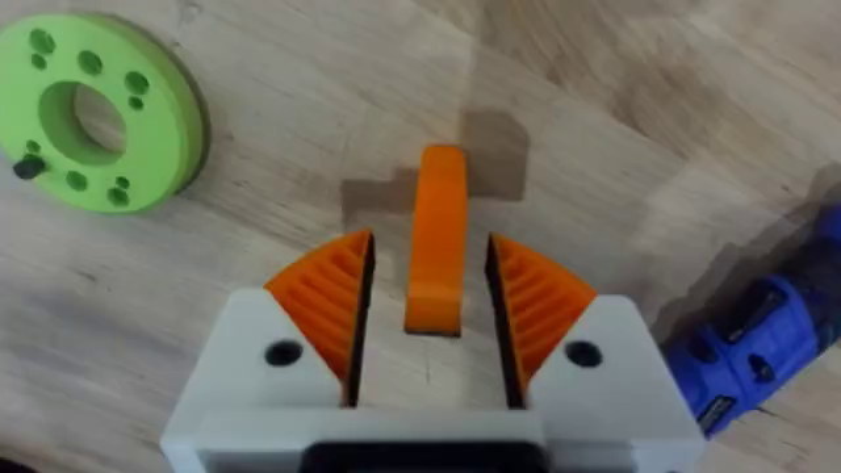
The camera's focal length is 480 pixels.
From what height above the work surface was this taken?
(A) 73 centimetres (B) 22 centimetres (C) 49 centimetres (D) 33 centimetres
(B) 22 centimetres
